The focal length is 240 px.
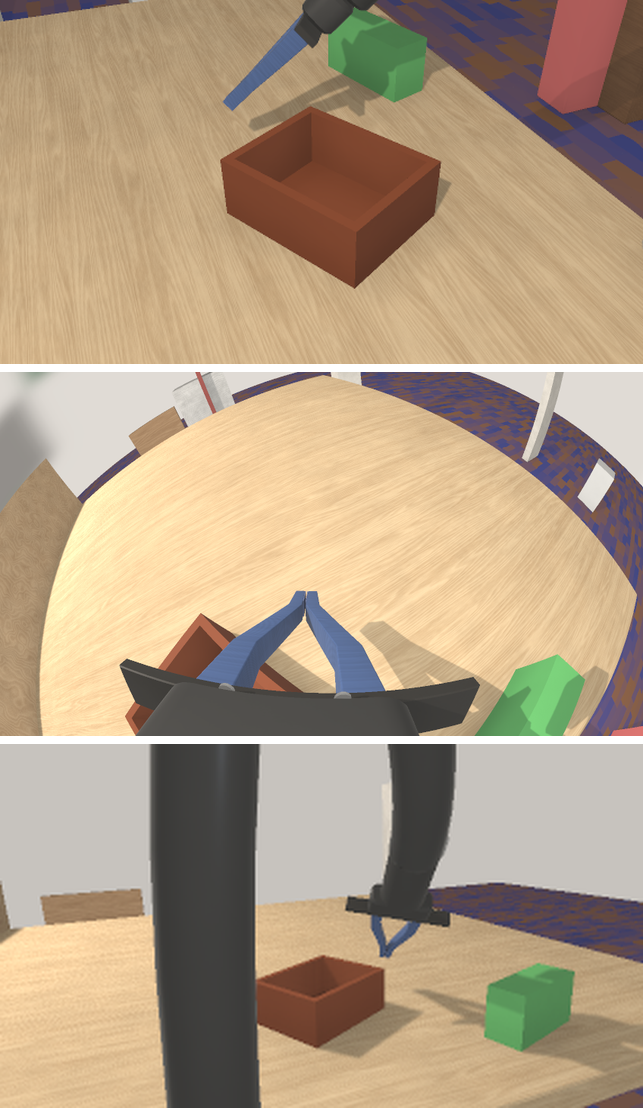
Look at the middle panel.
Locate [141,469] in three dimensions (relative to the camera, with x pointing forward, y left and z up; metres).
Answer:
(0.550, 0.564, 0.262)

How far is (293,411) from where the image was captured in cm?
52.3

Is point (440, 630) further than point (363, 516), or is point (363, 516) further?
point (363, 516)

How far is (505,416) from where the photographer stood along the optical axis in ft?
5.418

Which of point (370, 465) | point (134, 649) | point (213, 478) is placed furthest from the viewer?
point (213, 478)

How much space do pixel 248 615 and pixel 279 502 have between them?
6.46 inches

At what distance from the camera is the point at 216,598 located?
247 millimetres

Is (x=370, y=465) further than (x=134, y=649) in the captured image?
Yes

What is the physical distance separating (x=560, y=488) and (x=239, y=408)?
2.025m

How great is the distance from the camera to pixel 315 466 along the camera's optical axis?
1.165 ft

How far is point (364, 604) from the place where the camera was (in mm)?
216

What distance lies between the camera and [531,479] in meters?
0.274

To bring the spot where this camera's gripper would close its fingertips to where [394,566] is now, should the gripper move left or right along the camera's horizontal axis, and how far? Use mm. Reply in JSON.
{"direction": "right", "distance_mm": 86}

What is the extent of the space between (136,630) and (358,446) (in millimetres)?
447

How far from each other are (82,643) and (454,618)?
0.550m

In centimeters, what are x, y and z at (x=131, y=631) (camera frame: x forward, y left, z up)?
(23.5, 26.1, -10.6)

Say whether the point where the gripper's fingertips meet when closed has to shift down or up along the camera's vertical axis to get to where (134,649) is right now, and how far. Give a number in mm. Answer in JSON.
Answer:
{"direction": "down", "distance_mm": 91}

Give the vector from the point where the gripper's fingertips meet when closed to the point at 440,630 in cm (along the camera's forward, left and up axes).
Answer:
(1.6, -11.9, -3.7)

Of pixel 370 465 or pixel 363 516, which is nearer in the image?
pixel 363 516

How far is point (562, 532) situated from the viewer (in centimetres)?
21.0

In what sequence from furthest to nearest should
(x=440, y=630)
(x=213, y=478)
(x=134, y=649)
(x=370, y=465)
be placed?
(x=213, y=478) > (x=370, y=465) > (x=134, y=649) > (x=440, y=630)

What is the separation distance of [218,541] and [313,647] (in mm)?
192

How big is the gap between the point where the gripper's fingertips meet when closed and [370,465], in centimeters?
25.1

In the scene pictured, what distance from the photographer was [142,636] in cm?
22.9

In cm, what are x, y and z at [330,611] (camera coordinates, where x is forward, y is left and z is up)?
(21.8, -0.9, -5.4)

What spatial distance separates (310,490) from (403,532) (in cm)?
14.1

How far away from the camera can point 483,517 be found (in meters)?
0.249
